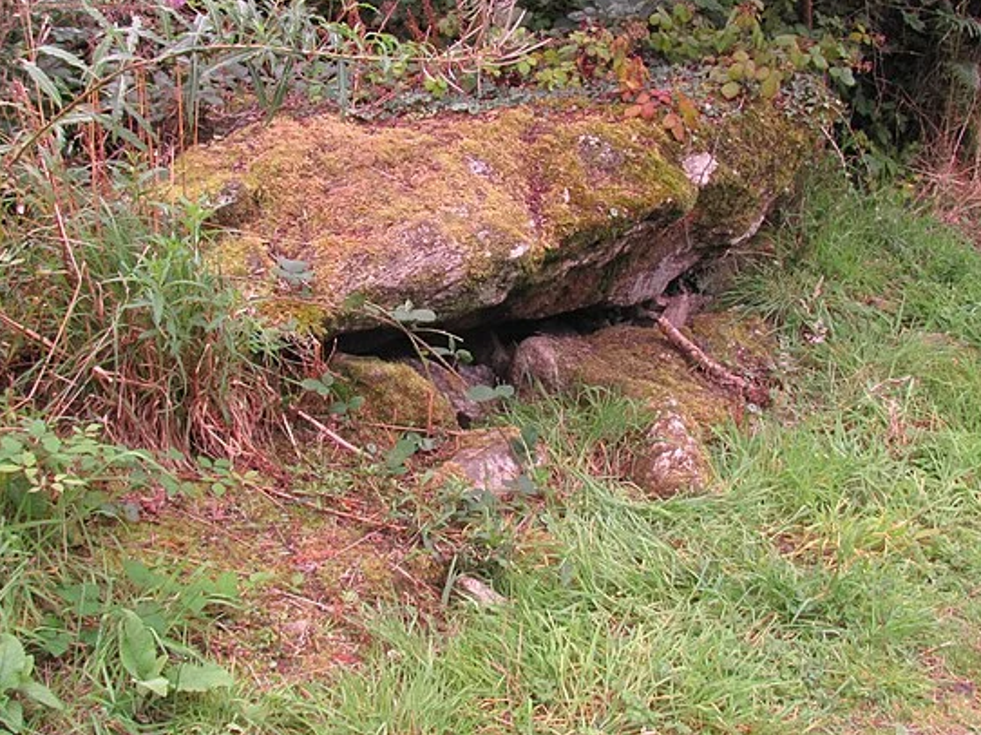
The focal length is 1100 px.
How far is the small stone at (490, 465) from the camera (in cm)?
322.1
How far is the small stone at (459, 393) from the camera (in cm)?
357.8
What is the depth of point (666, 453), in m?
3.377
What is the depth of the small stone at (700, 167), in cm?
408.0
